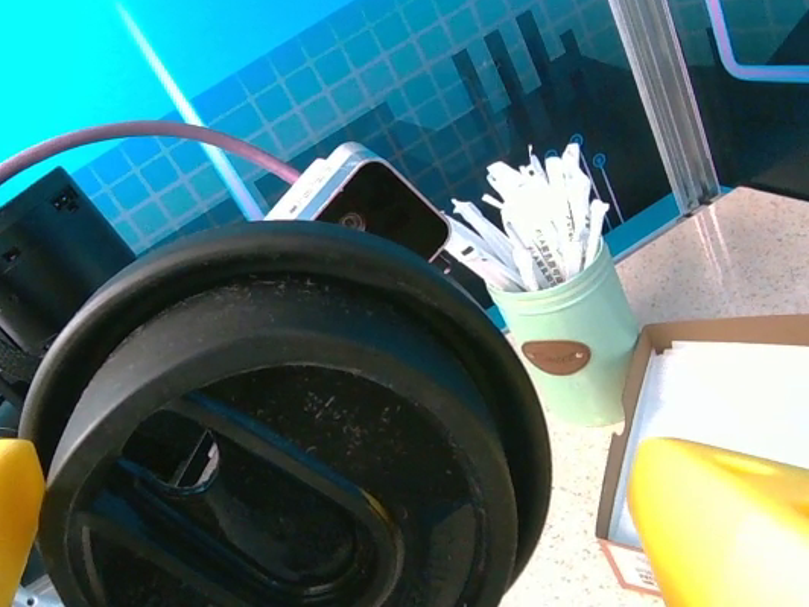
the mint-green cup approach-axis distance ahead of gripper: 34 cm
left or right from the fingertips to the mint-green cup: Right
